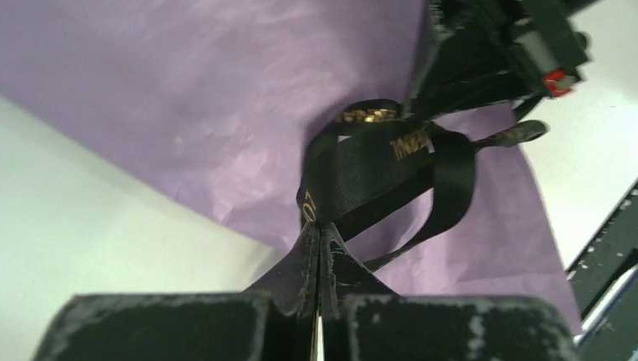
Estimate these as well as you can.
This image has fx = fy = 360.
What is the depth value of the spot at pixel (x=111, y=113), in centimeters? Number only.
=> 22.2
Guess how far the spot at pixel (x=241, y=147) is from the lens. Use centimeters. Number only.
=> 24.0
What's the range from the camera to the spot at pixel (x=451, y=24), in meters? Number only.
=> 0.162
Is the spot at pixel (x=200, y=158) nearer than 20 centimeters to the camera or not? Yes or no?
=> No
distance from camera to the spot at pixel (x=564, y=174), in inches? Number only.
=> 12.5
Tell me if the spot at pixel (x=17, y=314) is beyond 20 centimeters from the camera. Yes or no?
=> Yes
